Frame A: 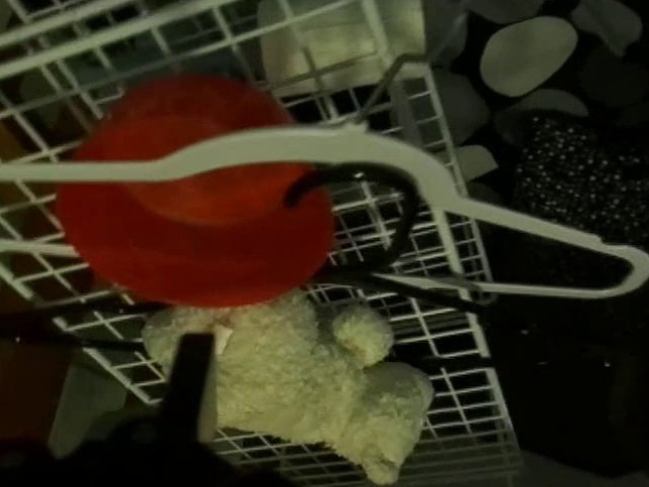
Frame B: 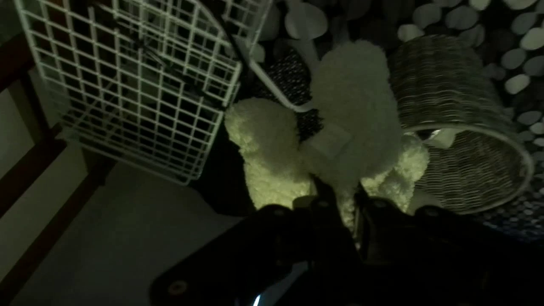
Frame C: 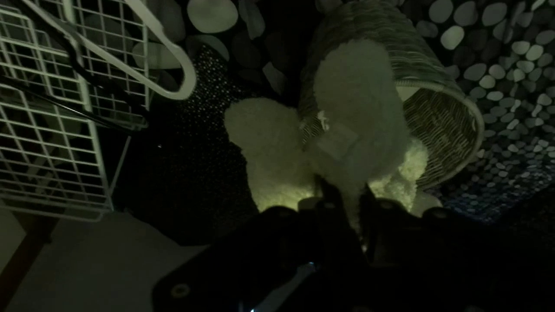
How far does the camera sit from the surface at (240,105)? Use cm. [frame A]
Approx. 29.9 cm

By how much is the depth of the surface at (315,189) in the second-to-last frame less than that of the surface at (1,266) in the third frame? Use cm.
85.7 cm

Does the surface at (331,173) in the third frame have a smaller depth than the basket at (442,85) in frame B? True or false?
True

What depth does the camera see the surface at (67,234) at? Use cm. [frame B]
Approx. 116.5 cm

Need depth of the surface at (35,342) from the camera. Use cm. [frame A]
Approx. 45.1 cm

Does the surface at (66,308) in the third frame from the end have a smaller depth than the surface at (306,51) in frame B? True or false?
True

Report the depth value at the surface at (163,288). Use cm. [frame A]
Approx. 33.5 cm

